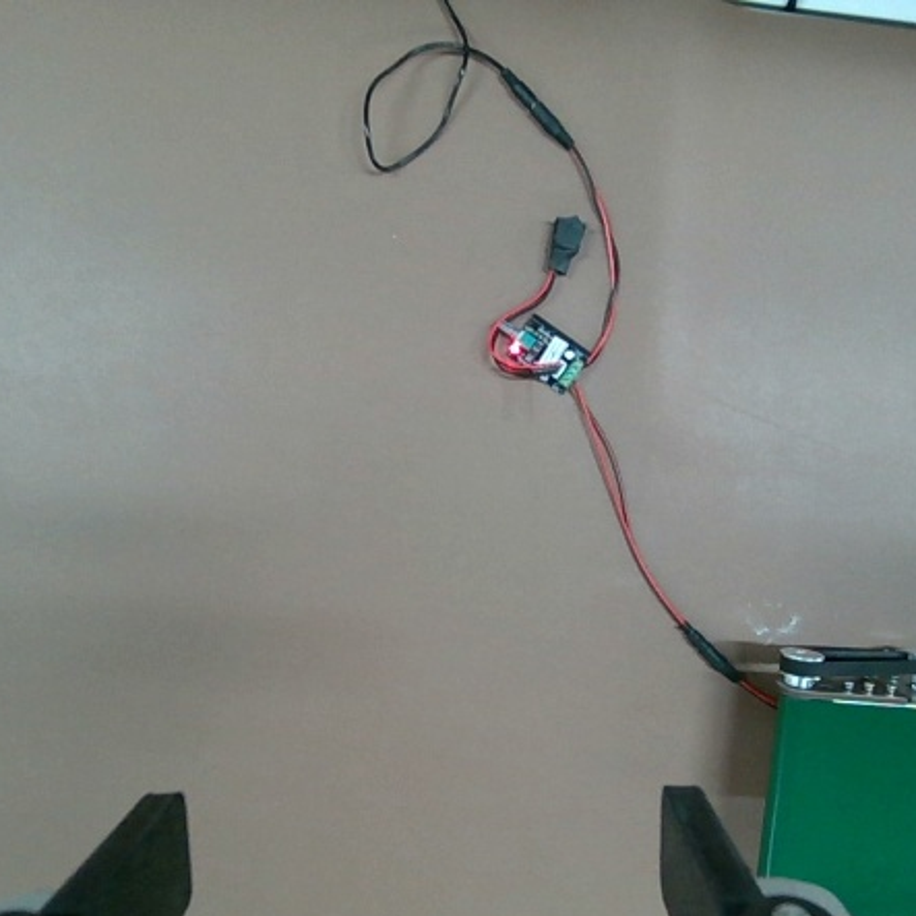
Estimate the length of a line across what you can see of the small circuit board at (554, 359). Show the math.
Physical size: about 5.0 cm
Endpoints: (518, 333), (577, 375)
Size in the image = sqrt((577 - 518)^2 + (375 - 333)^2) = 72 px
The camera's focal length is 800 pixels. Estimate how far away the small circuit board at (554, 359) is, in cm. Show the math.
Distance = focal length * physical size / size in the image = 800 * 5.0 / 72 = 55.6 cm
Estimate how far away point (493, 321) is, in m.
0.558
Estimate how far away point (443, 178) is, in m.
0.548
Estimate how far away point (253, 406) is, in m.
0.559
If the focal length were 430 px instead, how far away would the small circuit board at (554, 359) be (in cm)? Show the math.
Distance = focal length * physical size / size in the image = 430 * 5.0 / 72 = 29.9 cm
